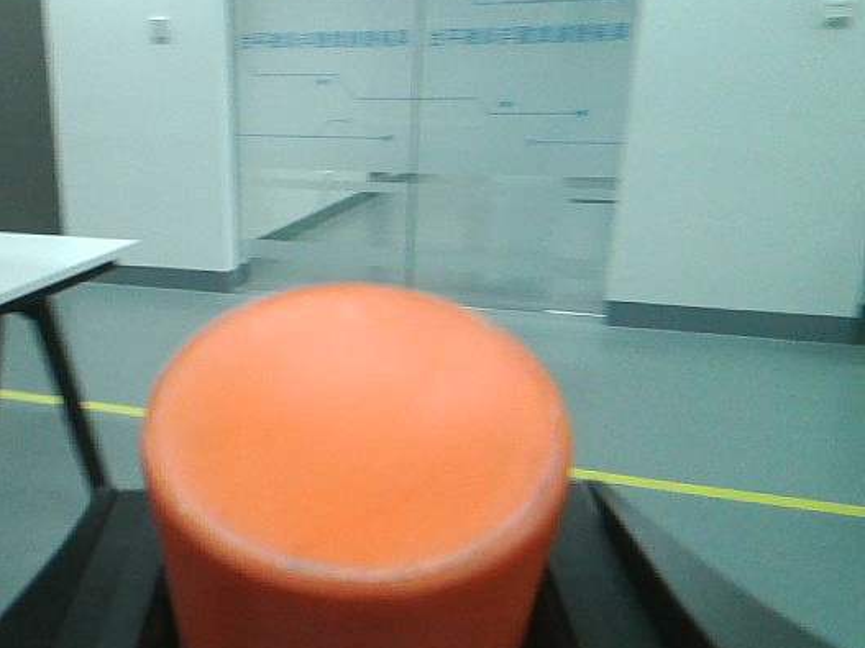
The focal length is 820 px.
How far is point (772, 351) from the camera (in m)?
2.87
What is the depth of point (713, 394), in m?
2.53
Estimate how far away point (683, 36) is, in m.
2.88
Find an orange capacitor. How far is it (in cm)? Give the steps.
Pixel: (356, 443)
Opposite edges: (155, 511), (560, 511)
Span in the image = 560 - 155 = 405 px
Physical span: about 3.8 cm
Depth = focal length * physical span / span in the image = 820 * 3.8 / 405 = 7.7 cm
